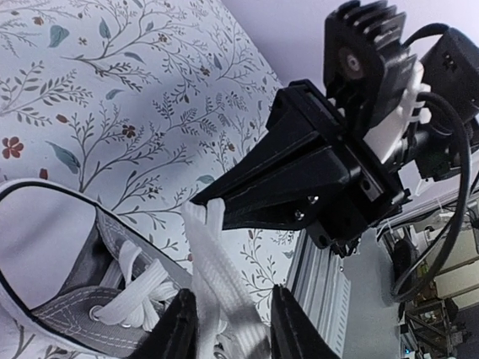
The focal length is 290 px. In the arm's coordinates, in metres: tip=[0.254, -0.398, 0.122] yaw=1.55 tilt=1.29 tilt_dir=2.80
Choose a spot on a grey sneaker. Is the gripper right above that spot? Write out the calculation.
Grey sneaker: at (68, 270)
Where the gripper would land: (234, 300)
Error right in the image ≈ -0.040 m
Error up in the image ≈ 0.011 m
Image right, in the arm's axes = (cos(yaw), sin(yaw)) = (cos(1.55), sin(1.55)) = (0.021, 1.000)
Image up, in the arm's axes = (-sin(yaw), cos(yaw)) = (-1.000, 0.021)
Move = error right * image right + error up * image up = -0.040 * (0.021, 1.000) + 0.011 * (-1.000, 0.021) = (-0.012, -0.040) m
Target = tip + move = (0.254, -0.398) + (-0.012, -0.040) = (0.242, -0.438) m
Distance to move = sqrt((-0.012)^2 + (-0.040)^2) = 0.042 m
Lined up (within 0.02 m)? 0.042 >= 0.02, so no
